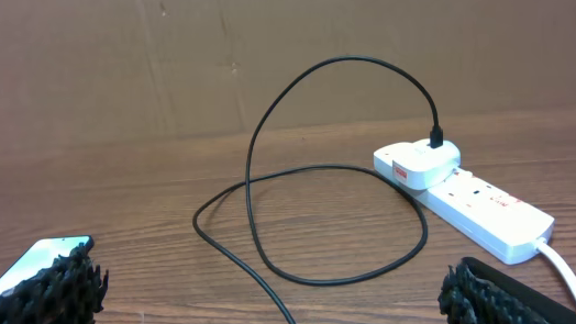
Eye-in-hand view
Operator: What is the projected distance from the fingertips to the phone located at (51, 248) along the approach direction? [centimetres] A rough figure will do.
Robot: 25
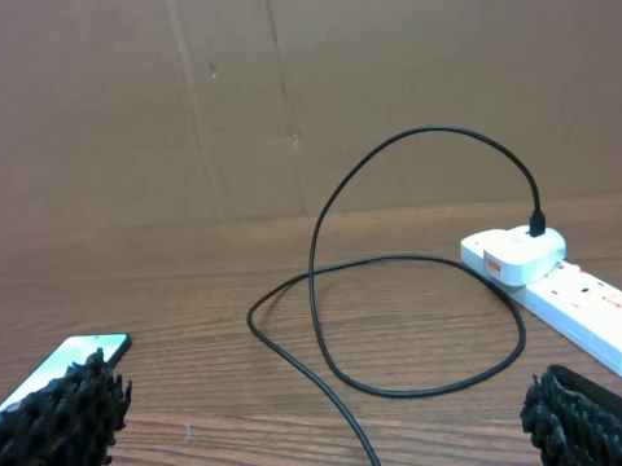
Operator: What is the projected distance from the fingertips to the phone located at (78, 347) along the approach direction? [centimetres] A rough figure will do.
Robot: 26
